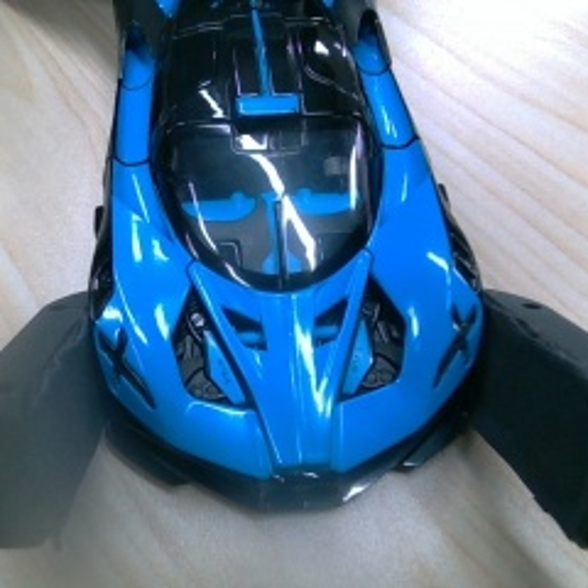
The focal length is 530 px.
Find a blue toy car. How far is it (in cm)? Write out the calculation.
Position in the image: (285, 287)
Edges: (96, 253), (471, 253)
Span in the image = 471 - 96 = 375 px
Physical span ≈ 5.9 cm
Depth = focal length × physical span / span in the image = 530 × 5.9 / 375 = 8.3 cm
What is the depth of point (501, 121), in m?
0.143
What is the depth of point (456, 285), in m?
0.080
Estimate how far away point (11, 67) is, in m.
0.156
